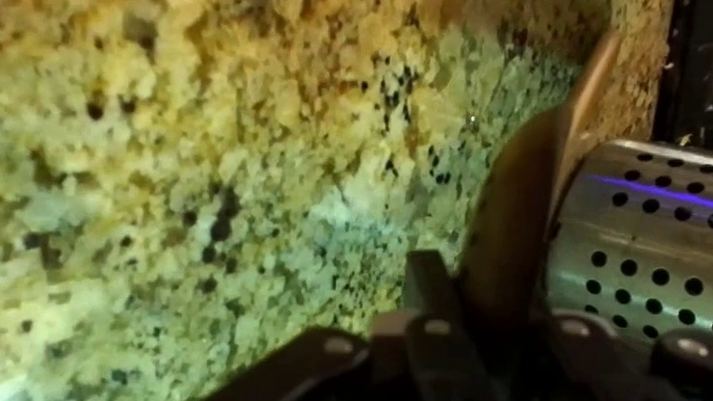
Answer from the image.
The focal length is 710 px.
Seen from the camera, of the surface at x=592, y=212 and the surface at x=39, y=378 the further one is the surface at x=592, y=212.
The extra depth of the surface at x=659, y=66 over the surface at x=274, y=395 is 33.7 centimetres.
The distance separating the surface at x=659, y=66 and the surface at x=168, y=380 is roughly 36.1 centimetres.
